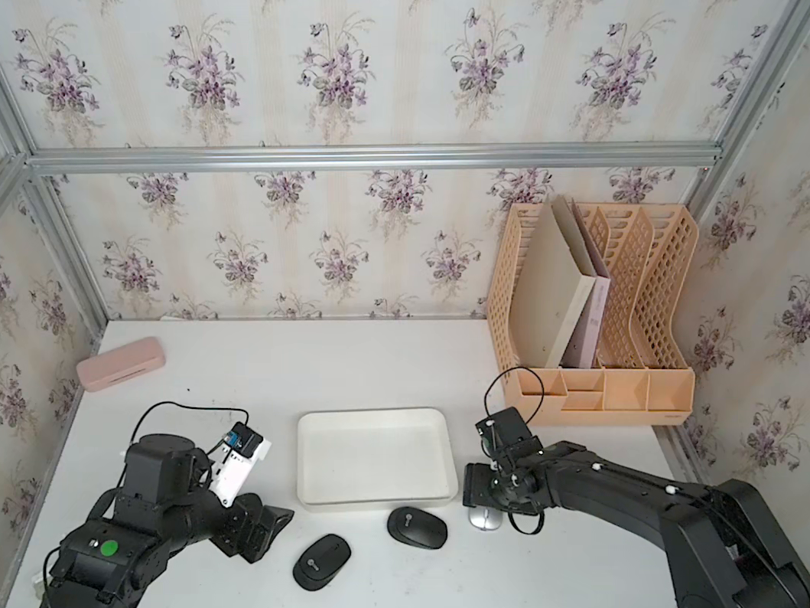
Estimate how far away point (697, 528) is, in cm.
47.0
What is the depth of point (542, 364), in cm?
103.4
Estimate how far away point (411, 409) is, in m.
1.050
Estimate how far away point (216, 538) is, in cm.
66.2
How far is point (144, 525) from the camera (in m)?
0.553
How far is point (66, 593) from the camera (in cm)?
48.2
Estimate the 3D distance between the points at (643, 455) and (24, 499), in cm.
111.1
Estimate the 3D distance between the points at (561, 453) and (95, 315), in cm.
99.6
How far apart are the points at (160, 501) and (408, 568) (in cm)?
46.1
